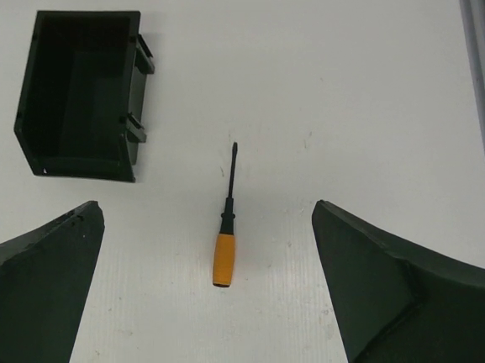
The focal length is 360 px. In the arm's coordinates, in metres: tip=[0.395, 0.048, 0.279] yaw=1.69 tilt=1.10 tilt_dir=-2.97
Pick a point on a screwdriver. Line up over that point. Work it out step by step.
Screwdriver: pixel (224, 255)
Going straight down, the gripper lands at: (233, 227)
Offset right in the image: about -0.009 m
Offset up in the image: about -0.029 m
Image right, in the arm's axes = (cos(yaw), sin(yaw)) = (cos(1.69), sin(1.69)) = (-0.119, 0.993)
Image up, in the arm's axes = (-sin(yaw), cos(yaw)) = (-0.993, -0.119)
Move = offset right * image right + offset up * image up = -0.009 * (-0.119, 0.993) + (-0.029) * (-0.993, -0.119) = (0.030, -0.005) m
Goal = tip + move = (0.395, 0.048) + (0.030, -0.005) = (0.425, 0.043) m
Distance to move = sqrt(0.030^2 + (-0.005)^2) = 0.030 m
Lined up already (within 0.02 m)? 0.030 >= 0.02, so no
